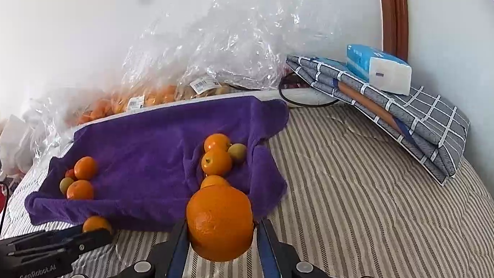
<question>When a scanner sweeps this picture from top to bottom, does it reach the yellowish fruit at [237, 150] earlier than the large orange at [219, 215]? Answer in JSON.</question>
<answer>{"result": "yes"}</answer>
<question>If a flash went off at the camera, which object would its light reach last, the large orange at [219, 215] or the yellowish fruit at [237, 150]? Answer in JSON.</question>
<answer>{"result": "the yellowish fruit"}</answer>
